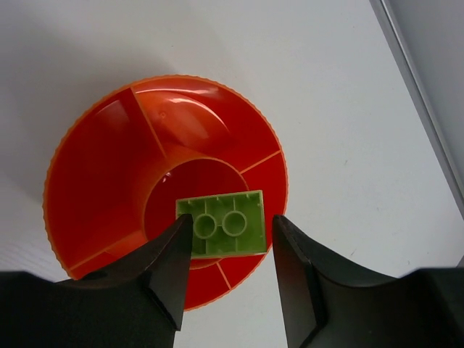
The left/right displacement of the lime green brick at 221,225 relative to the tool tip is 0.5cm to the left.
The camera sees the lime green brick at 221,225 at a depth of 13.9cm.
